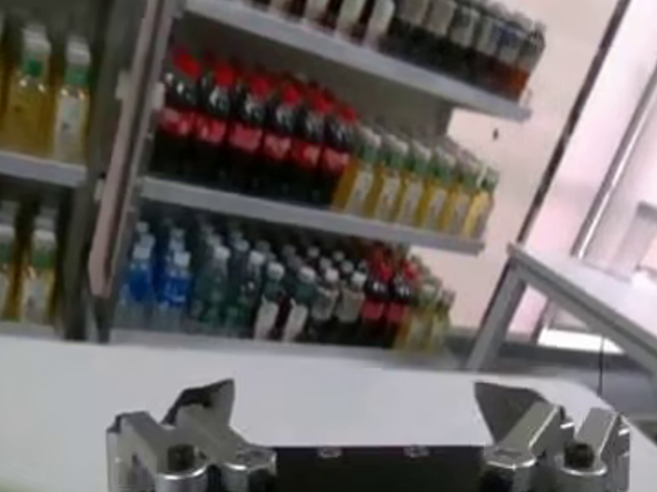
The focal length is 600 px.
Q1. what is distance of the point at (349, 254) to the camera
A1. About 5.2 feet

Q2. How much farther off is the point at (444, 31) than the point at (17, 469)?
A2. About 3.2 feet

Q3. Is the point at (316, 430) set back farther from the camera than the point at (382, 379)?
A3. No

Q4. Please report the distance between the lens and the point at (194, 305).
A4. About 4.2 feet

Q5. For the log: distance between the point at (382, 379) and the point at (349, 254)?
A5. About 3.2 feet

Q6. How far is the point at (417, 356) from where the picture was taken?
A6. About 5.2 feet

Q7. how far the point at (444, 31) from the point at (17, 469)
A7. About 4.0 feet

